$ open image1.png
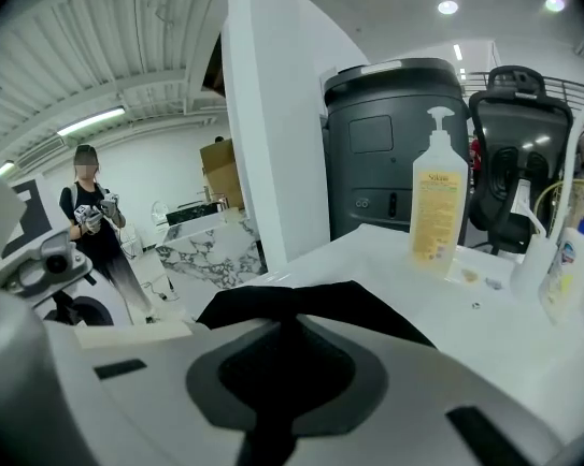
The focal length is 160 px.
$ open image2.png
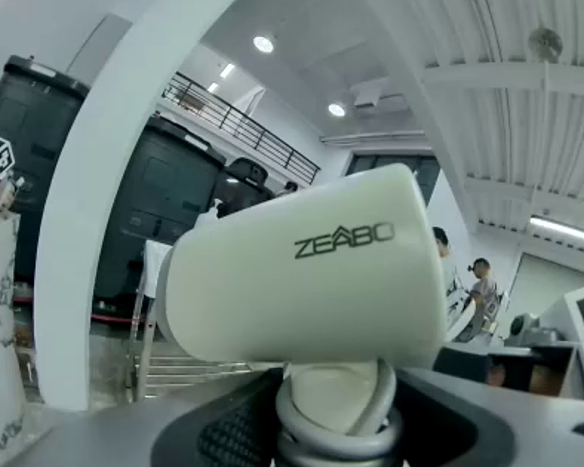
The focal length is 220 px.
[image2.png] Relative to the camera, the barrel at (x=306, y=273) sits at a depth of 8.1 cm.
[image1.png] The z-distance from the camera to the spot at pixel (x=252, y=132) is 51.9 cm.
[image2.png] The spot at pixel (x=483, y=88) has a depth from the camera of 142.4 cm.
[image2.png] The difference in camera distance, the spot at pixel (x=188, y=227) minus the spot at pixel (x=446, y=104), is -61.7 cm.
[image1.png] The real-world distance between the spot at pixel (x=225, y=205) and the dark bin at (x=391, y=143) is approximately 88.5 cm.
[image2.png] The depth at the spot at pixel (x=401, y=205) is 7.3 cm.
